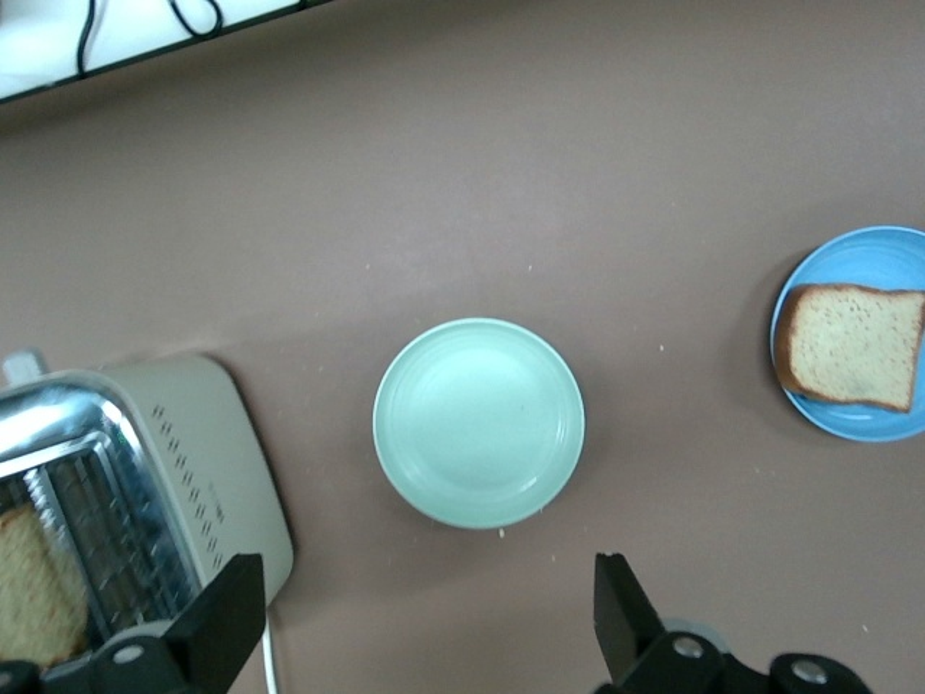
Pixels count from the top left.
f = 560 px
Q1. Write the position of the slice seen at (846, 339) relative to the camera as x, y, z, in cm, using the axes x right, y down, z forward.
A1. 33.9, -1.3, 49.7

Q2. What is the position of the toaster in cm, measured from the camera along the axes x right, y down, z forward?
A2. -22.1, 7.3, 37.2

